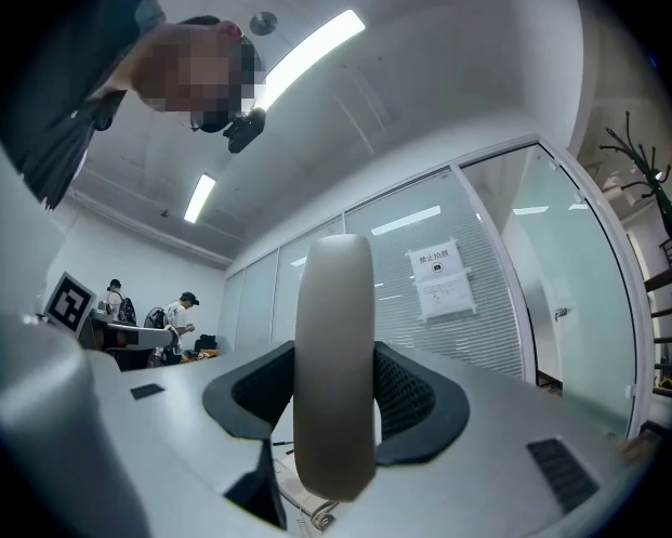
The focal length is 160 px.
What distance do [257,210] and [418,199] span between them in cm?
305.6

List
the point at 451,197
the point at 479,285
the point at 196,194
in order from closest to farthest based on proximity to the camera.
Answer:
the point at 479,285 < the point at 451,197 < the point at 196,194

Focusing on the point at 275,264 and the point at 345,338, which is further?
the point at 275,264

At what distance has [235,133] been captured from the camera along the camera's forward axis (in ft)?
0.777

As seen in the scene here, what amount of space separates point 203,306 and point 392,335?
3.808 m

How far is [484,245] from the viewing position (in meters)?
0.804

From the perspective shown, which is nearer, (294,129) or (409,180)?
(409,180)

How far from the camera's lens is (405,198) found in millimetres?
1242

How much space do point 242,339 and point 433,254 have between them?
2.648m

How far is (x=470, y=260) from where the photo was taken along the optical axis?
2.757ft

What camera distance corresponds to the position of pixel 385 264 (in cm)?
118.7

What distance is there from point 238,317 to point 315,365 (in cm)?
298.1

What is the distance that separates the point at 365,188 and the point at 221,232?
2.935 metres

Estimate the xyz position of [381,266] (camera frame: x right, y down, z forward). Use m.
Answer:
(0.341, -0.016, 1.206)

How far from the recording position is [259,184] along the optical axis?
2.519m

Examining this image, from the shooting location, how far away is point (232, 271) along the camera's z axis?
324.7 cm

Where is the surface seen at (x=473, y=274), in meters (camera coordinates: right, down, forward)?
(0.818, 0.036, 0.810)

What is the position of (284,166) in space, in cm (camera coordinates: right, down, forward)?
(-81.2, -160.3, 224.4)

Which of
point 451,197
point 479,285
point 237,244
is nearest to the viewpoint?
point 479,285

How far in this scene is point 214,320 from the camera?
305.5cm

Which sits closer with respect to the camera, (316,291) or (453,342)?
(316,291)

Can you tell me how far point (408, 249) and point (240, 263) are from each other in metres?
3.086

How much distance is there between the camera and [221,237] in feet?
11.038
